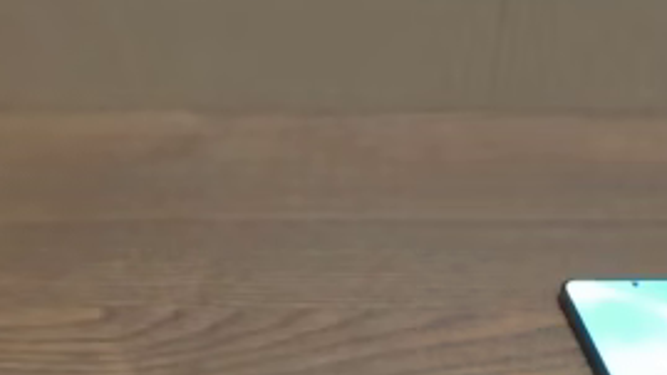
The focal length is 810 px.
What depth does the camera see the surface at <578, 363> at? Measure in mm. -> 375 millimetres
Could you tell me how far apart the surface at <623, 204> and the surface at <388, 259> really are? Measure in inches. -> 6.3 inches
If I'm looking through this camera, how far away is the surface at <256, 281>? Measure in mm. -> 419 millimetres
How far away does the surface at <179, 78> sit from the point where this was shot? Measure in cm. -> 60.6 centimetres
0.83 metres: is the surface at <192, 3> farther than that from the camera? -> no
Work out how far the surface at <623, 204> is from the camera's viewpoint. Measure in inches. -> 19.9 inches
